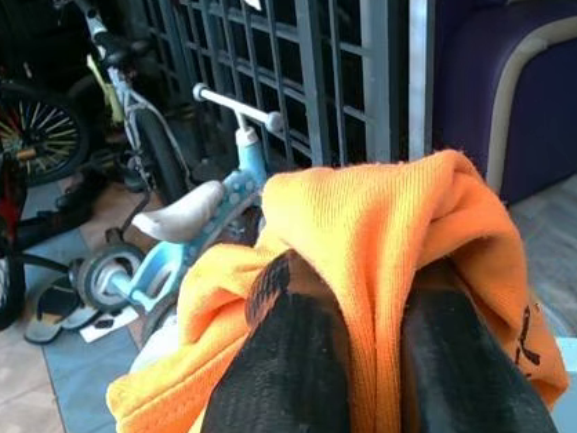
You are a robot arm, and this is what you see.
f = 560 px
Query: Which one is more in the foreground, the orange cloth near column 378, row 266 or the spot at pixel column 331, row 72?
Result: The orange cloth near column 378, row 266.
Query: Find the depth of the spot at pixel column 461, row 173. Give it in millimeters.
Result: About 86 mm.
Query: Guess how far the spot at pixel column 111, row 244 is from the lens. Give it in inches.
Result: About 52.1 in.
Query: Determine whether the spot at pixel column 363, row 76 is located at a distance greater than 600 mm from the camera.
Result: Yes.
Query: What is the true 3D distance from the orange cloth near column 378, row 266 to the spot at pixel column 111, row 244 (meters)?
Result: About 1.324 m.
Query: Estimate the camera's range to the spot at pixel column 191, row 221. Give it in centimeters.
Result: About 121.9 cm.
